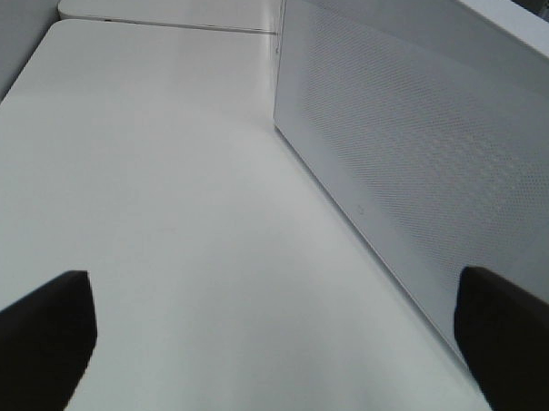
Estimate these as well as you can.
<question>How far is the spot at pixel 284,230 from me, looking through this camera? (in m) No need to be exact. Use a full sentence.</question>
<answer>Measured from the camera, the spot at pixel 284,230 is 0.45 metres away.</answer>
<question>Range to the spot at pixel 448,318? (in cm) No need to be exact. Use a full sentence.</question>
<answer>The depth of the spot at pixel 448,318 is 37 centimetres.</answer>
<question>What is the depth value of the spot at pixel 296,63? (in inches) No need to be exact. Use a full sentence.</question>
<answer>The spot at pixel 296,63 is at a depth of 18 inches.</answer>
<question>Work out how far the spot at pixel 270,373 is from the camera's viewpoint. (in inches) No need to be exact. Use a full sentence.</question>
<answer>In camera coordinates, the spot at pixel 270,373 has a depth of 14 inches.</answer>
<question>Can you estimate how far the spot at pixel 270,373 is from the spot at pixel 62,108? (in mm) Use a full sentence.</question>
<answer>The actual distance between the spot at pixel 62,108 and the spot at pixel 270,373 is close to 399 millimetres.</answer>
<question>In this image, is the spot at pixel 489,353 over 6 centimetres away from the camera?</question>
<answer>yes</answer>
